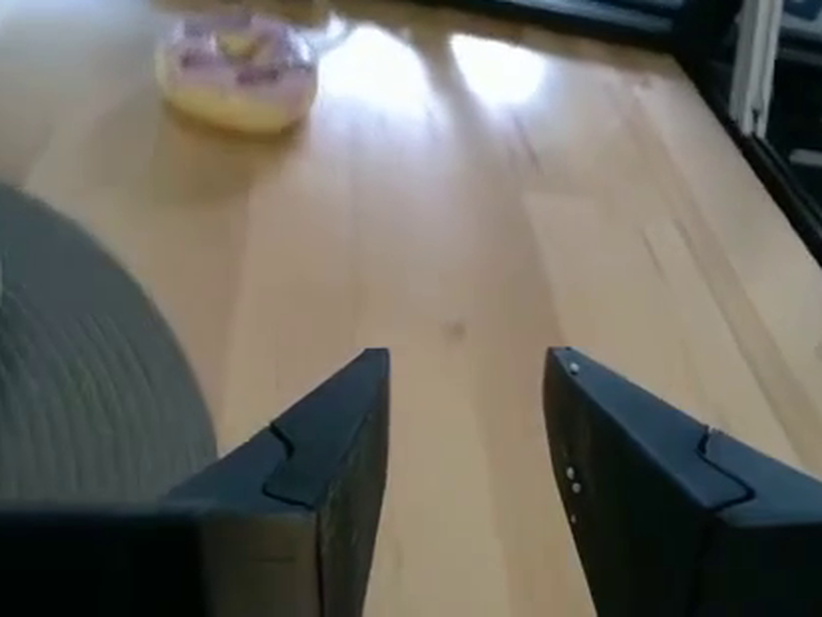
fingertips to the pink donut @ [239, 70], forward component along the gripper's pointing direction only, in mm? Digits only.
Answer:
243
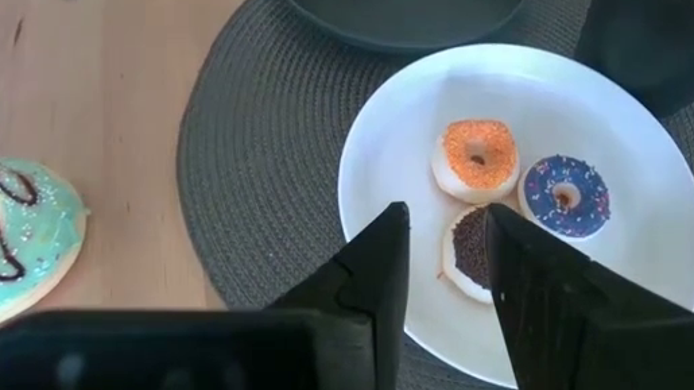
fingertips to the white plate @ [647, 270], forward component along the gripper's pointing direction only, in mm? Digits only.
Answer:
99
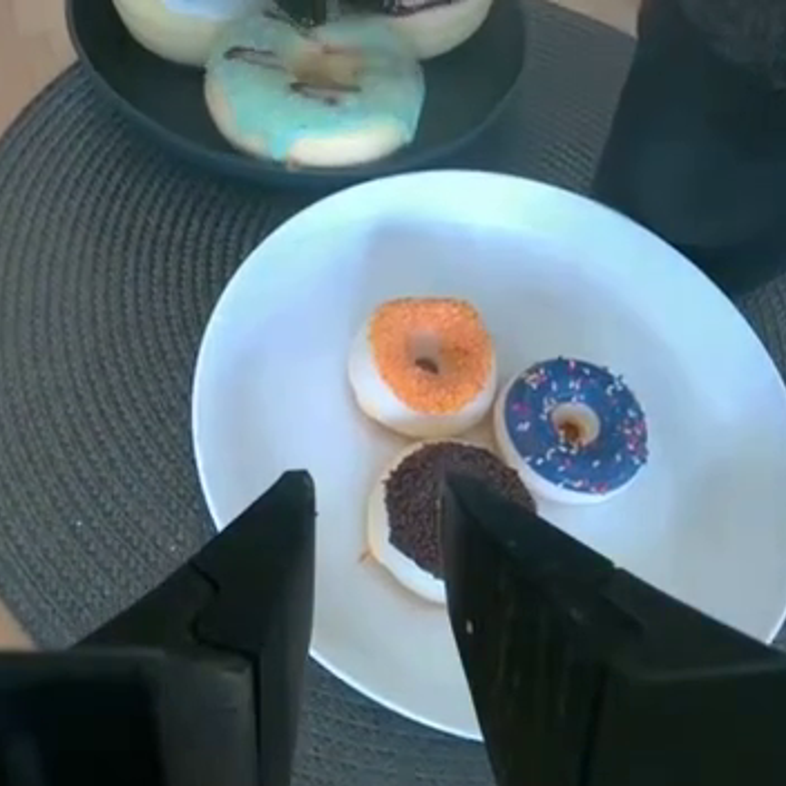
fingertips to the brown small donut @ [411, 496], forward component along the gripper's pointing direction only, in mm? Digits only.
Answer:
91
